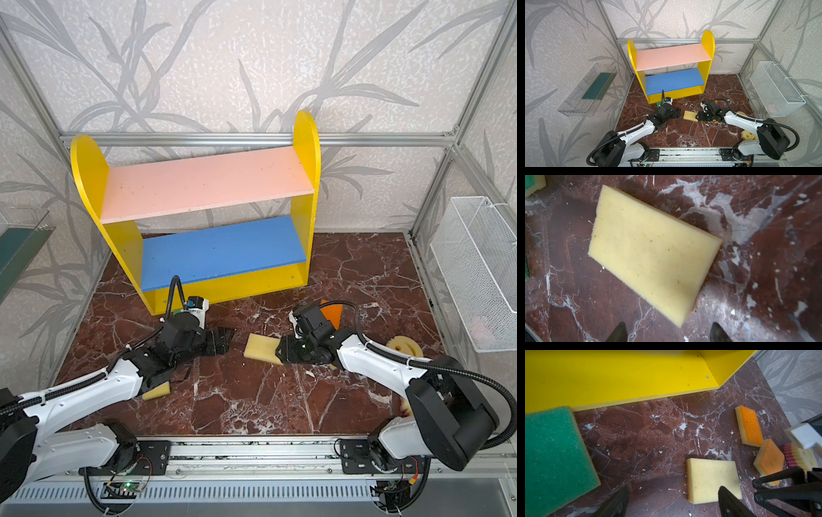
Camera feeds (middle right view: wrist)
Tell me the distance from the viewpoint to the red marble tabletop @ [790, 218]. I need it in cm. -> 10.1 centimetres
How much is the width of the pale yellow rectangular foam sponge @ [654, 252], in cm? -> 7.2 centimetres
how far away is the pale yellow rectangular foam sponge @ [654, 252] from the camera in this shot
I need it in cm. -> 13.2 centimetres
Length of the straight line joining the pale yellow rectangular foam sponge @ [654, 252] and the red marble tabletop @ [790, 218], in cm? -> 9.6 centimetres
